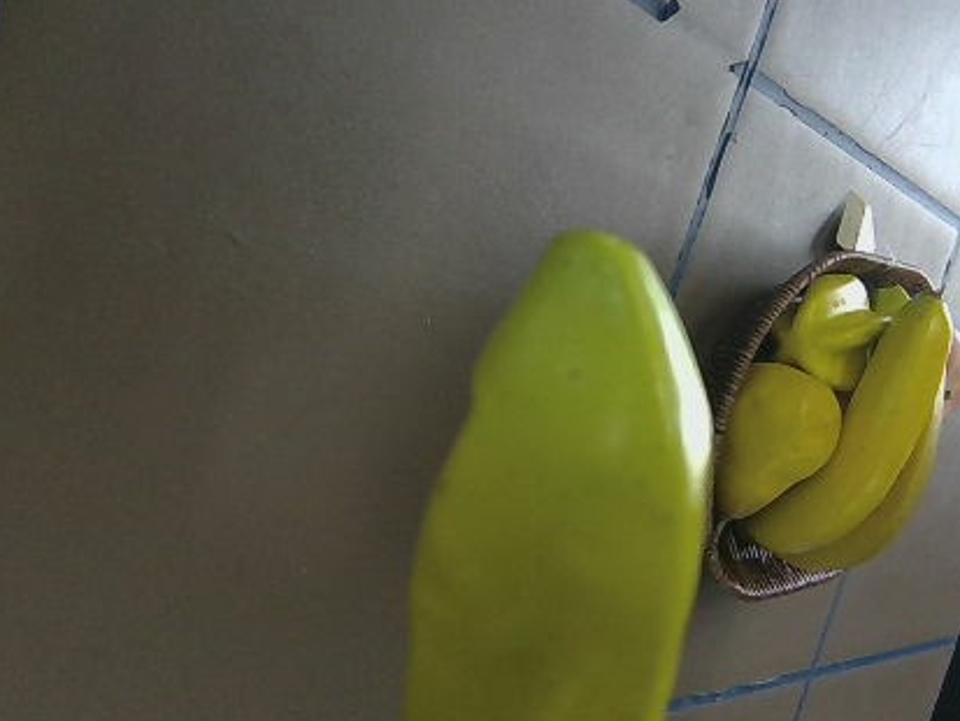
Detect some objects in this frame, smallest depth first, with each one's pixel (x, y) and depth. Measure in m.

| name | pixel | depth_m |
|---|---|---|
| yellow banana | [898, 391] | 0.620 |
| yellow banana | [893, 515] | 0.645 |
| brown wicker basket | [747, 568] | 0.682 |

